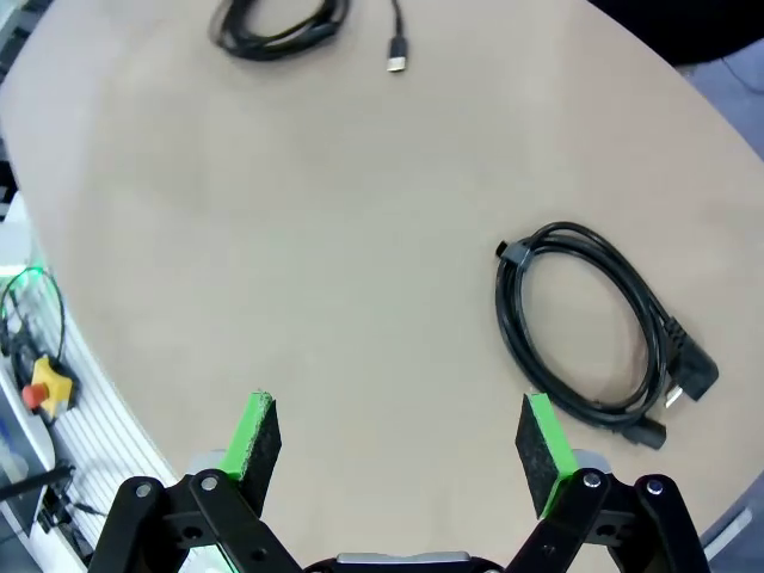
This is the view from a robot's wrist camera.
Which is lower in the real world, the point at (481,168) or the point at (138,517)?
the point at (481,168)

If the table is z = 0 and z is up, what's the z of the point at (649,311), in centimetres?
1.5 cm

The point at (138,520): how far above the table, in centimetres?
25.9 cm

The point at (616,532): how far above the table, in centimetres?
22.0 cm

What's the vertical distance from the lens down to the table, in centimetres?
31.7 cm

